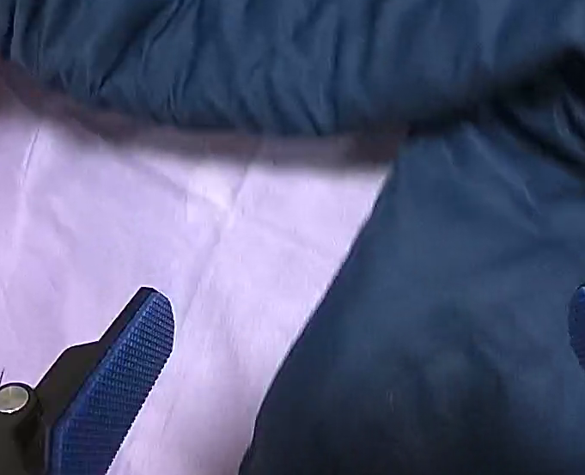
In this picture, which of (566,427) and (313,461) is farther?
(313,461)

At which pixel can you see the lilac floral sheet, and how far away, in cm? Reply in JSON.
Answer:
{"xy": [167, 215], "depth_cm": 31.1}

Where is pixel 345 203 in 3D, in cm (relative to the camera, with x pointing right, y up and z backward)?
(2.9, 1.8, -28.2)

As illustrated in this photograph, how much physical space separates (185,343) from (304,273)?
82 mm

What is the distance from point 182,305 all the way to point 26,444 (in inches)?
9.14

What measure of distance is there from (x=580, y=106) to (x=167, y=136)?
9.28 inches

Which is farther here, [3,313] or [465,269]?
[3,313]

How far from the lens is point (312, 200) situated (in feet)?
0.944

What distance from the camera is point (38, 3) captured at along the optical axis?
0.276 m

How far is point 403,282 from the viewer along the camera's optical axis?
0.785 feet

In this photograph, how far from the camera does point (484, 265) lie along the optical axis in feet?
0.743

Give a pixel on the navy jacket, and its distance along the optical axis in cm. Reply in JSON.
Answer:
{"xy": [545, 77], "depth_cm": 21.6}

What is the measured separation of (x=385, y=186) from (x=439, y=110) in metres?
0.047

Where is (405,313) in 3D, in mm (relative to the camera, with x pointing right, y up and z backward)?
(50, -35, -235)

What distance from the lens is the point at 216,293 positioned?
297 mm

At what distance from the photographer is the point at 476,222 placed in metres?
0.233

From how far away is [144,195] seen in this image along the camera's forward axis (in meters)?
0.317

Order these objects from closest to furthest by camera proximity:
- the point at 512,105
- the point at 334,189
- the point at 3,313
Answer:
the point at 512,105 < the point at 334,189 < the point at 3,313

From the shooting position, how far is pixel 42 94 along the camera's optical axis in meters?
0.354
